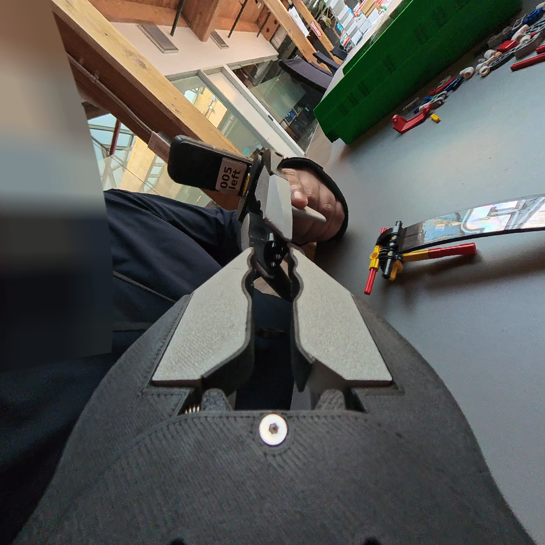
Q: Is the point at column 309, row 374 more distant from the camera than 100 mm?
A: no
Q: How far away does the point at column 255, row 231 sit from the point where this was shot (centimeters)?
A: 20.0 cm
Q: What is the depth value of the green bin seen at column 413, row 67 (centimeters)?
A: 35.5 cm
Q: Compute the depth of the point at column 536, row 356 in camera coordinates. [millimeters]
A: 96 mm
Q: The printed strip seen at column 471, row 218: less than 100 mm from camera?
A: no
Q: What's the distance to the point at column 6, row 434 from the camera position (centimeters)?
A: 17.7 cm
